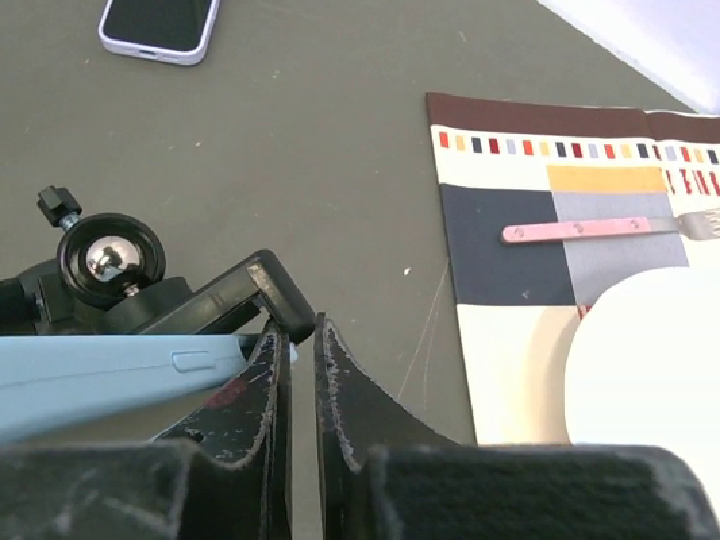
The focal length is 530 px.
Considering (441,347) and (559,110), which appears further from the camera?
(559,110)

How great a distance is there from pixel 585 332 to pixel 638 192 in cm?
17.0

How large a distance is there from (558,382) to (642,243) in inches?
5.63

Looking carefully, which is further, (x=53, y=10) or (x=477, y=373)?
(x=53, y=10)

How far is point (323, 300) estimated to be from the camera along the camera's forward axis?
346mm

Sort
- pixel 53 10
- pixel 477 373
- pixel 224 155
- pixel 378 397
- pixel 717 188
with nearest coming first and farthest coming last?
pixel 378 397 → pixel 477 373 → pixel 224 155 → pixel 53 10 → pixel 717 188

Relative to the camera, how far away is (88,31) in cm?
41.2

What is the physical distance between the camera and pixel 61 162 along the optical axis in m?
0.36

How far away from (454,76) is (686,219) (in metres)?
0.22

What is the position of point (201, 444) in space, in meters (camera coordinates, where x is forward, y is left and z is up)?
(0.081, 0.025, -0.028)

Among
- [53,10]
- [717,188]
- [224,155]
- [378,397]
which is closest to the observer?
[378,397]

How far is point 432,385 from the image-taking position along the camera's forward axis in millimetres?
334

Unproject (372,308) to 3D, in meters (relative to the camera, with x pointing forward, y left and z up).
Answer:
(0.350, -0.008, -0.026)

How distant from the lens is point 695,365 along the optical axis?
13.59 inches

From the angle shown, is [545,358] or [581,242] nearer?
[545,358]

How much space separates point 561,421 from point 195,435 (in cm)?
30.1

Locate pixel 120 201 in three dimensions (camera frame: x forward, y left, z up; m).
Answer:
(0.351, 0.161, 0.046)

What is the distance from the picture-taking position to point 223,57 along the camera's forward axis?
1.395 ft

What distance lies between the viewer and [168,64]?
413mm

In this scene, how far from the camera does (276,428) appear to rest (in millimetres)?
89

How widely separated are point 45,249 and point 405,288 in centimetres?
23.5

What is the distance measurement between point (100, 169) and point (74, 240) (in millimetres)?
170

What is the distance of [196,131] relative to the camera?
1.274 ft
